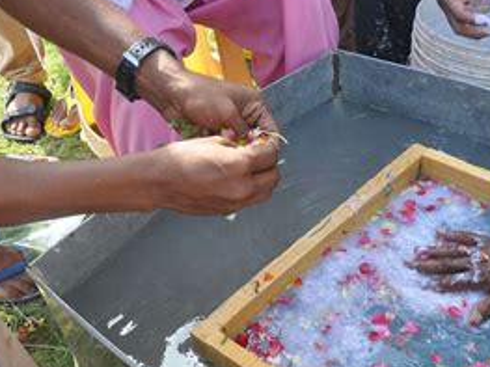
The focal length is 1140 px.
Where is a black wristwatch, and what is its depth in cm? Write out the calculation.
Position in the image: (135, 64)
Endpoints: (118, 90), (155, 38)
Size in the image = sqrt((155 - 118)^2 + (90 - 38)^2) = 64 px
Actual size ≈ 7.7 cm
Distance from the camera = focal length * actual size / size in the image = 1140 * 7.7 / 64 = 137.2 cm
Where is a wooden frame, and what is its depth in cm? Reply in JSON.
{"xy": [349, 224], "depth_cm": 148.2}
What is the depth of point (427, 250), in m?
1.46
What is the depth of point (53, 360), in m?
1.64
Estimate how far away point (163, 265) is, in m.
1.48
